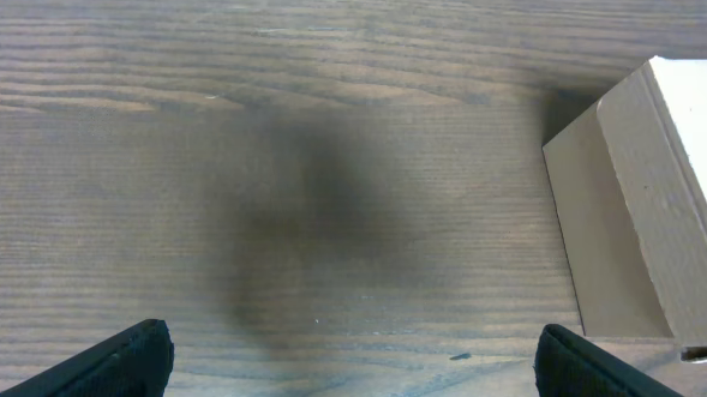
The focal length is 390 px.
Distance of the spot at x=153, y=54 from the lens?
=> 29.1 cm
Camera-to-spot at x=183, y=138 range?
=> 27.0 cm
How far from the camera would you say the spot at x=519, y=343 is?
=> 24.2 cm
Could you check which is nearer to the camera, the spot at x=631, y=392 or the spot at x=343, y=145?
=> the spot at x=631, y=392
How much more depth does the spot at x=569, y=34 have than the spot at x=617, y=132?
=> 11.9 cm
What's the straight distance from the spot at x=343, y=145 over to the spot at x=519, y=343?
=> 17.3 cm
